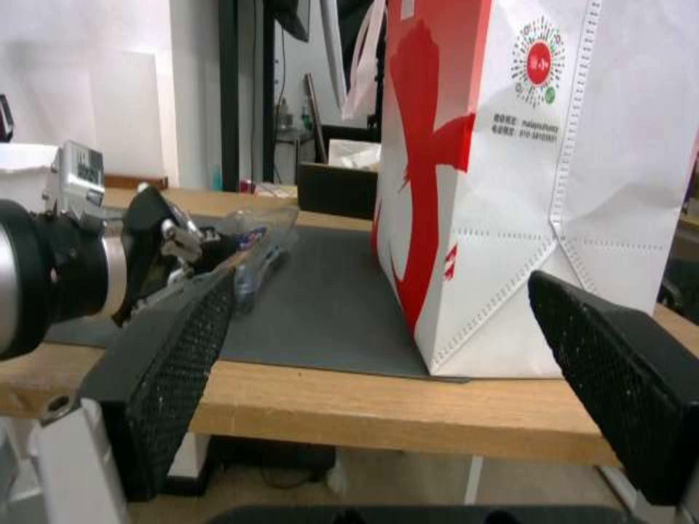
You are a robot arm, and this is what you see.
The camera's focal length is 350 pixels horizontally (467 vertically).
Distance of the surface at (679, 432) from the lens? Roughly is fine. Roughly 7 cm.
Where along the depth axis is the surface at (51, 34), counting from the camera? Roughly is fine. Roughly 81 cm.
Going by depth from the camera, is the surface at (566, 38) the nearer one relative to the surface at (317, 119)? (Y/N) Y.
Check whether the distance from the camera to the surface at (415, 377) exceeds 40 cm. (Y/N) N.
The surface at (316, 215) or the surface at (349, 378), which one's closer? The surface at (349, 378).
